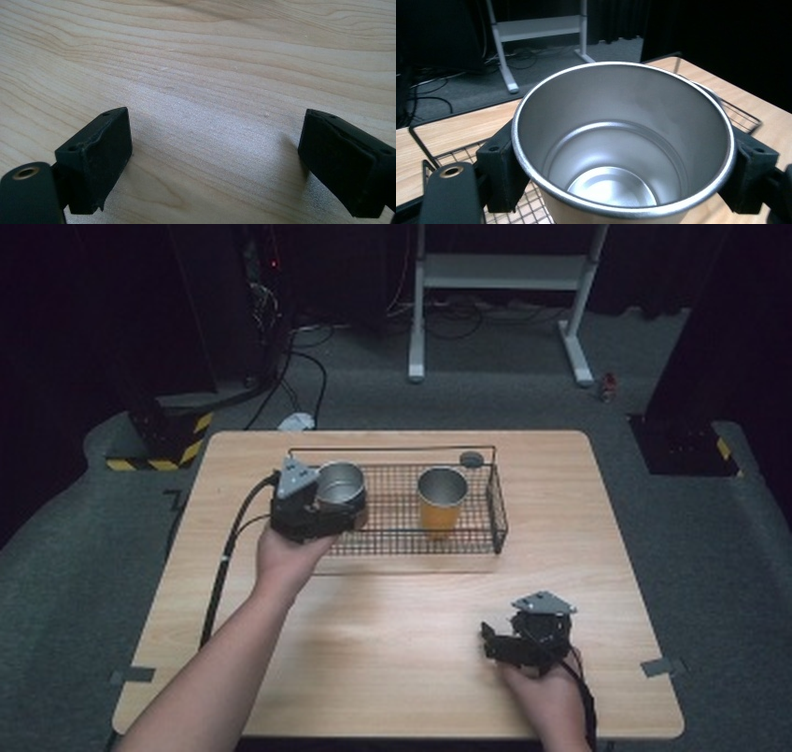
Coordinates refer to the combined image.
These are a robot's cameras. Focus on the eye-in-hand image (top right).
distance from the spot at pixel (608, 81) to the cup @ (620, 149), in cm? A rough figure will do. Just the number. 4
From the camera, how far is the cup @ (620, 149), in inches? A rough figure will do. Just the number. 5
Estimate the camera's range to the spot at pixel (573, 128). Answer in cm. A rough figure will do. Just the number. 11
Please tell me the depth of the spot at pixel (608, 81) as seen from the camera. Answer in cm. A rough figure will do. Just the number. 10
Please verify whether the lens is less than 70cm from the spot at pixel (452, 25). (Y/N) N
